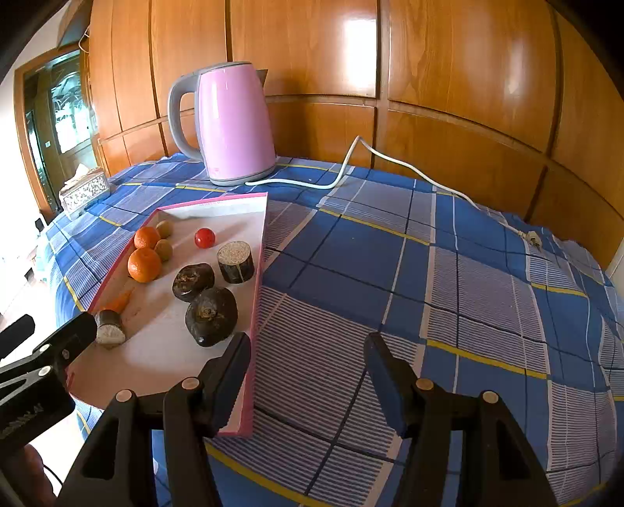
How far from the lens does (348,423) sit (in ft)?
0.456

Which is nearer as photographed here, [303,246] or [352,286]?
[352,286]

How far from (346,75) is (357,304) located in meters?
0.459

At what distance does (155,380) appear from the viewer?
6.06 inches

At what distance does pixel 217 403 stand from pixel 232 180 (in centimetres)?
41.9

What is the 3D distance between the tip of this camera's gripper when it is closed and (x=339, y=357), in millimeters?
65

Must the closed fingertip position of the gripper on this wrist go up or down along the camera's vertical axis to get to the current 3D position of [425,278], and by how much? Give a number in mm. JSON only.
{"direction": "up", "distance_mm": 30}

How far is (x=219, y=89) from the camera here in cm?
30.1

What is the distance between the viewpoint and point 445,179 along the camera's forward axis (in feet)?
1.371

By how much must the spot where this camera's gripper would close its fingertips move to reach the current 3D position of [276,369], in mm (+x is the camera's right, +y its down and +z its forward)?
(-25, 37, 42)

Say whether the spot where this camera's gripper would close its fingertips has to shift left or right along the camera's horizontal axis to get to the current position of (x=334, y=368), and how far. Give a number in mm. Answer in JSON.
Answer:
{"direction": "right", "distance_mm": 20}

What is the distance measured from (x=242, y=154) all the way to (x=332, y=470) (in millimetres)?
455

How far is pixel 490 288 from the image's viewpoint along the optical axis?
0.233 metres

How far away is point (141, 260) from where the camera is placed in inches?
8.57

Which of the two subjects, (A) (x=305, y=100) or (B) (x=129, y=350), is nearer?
(B) (x=129, y=350)

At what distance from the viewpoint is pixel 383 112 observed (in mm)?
395

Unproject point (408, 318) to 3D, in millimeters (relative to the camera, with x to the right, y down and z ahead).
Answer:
(95, 44, 208)

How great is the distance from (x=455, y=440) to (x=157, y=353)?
252mm

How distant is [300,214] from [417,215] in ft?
0.597

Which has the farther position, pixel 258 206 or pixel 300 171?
pixel 300 171

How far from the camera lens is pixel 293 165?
18.75 inches

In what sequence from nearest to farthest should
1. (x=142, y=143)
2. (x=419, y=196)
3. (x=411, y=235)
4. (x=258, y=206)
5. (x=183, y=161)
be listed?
(x=411, y=235)
(x=258, y=206)
(x=419, y=196)
(x=183, y=161)
(x=142, y=143)

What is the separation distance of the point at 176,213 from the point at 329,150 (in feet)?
1.177

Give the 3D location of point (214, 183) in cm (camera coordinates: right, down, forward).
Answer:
(-18.4, -17.7, 42.8)

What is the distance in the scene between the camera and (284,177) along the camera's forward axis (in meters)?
0.438

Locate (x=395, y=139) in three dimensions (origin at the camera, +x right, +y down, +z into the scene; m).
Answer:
(0.183, -0.276, 0.418)

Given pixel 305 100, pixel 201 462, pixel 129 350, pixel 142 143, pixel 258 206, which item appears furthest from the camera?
pixel 142 143
